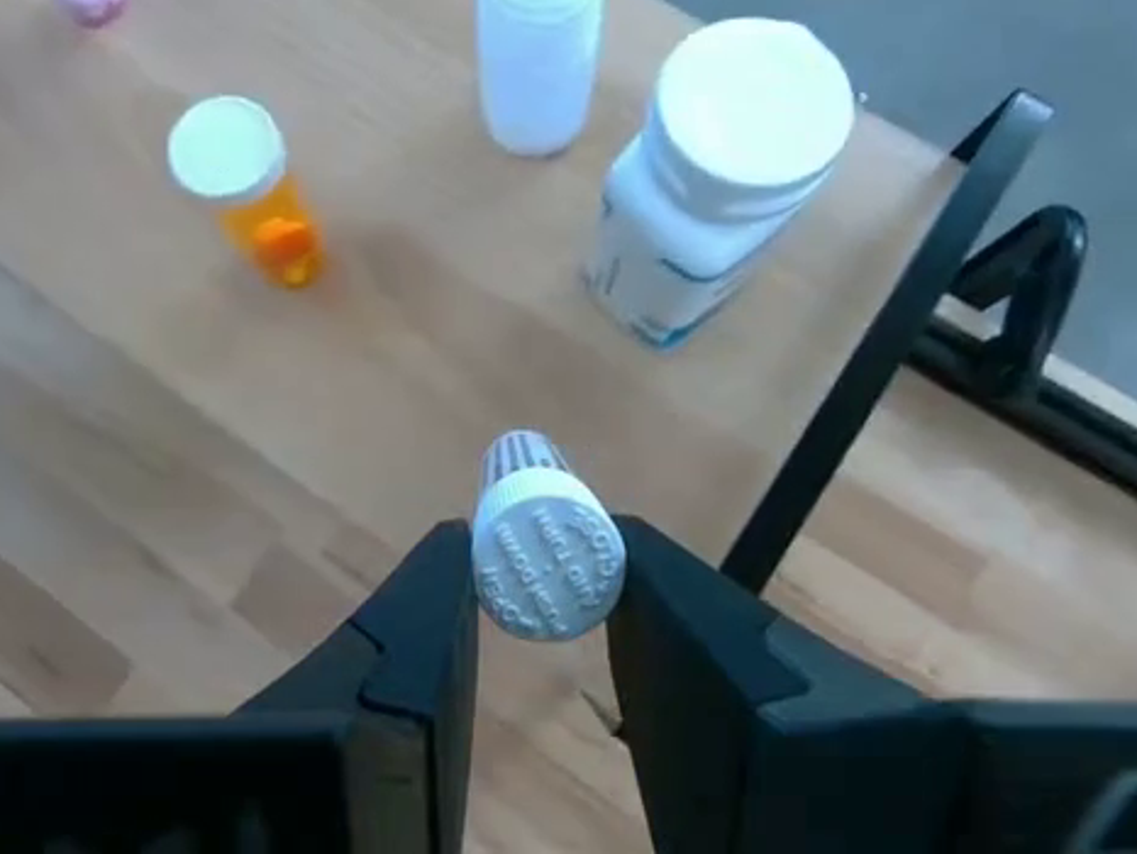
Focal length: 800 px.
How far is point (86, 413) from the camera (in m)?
0.39
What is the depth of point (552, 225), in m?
0.24
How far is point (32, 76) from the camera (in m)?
0.26
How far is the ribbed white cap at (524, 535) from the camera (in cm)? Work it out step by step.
Actual size ≈ 1.8 cm
Opposite edges: (472, 535), (620, 535)
Size in the image = 620 - 472 = 148 px
Depth = focal length * actual size / size in the image = 800 * 1.8 / 148 = 9.7 cm
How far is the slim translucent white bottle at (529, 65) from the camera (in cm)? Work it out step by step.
Actual size ≈ 3.3 cm
Opposite edges: (477, 65), (596, 65)
Size in the image = 596 - 477 = 119 px
Depth = focal length * actual size / size in the image = 800 * 3.3 / 119 = 22.2 cm
